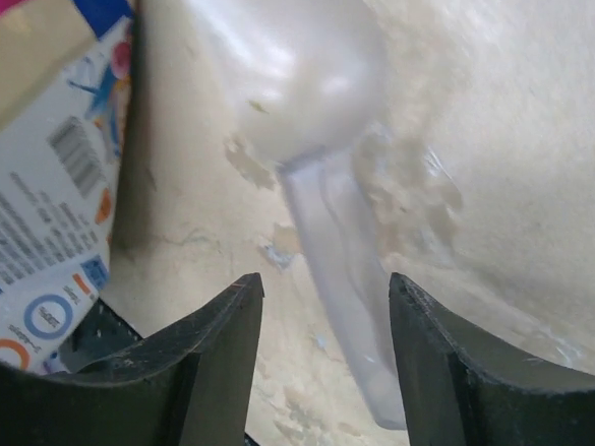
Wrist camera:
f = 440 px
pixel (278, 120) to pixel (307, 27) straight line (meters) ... 0.042
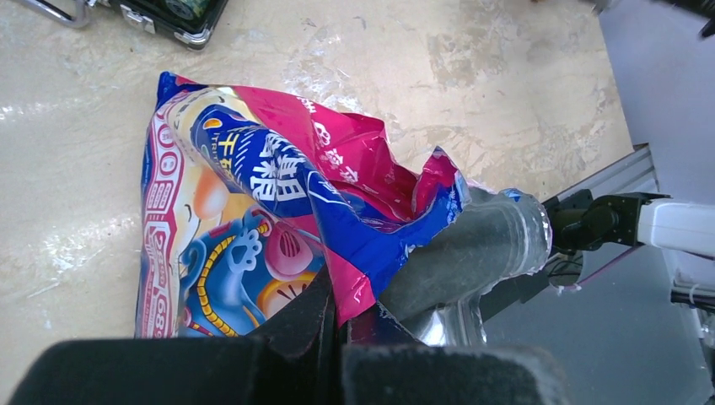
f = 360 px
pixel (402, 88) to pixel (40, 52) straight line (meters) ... 0.387
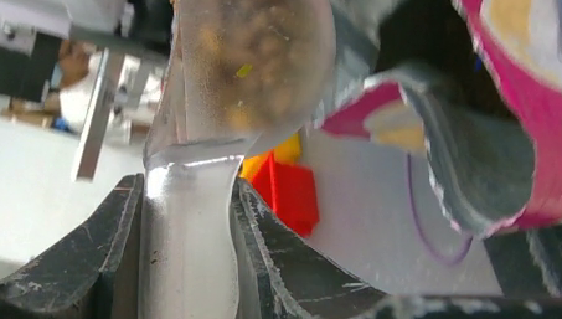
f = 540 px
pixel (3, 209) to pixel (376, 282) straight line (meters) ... 2.578
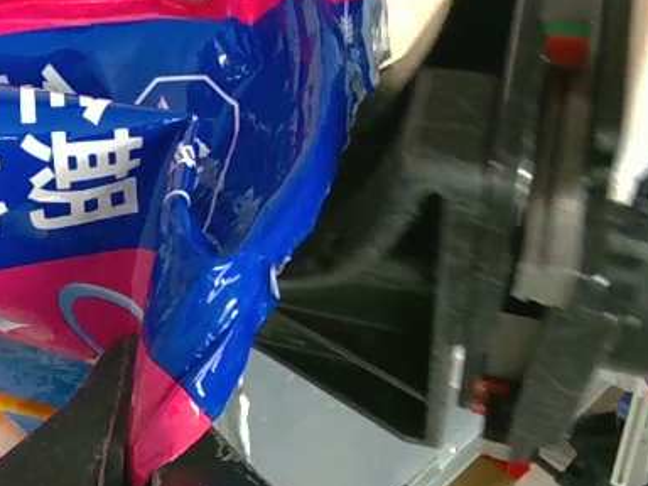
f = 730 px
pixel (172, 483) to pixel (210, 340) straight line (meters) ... 0.023
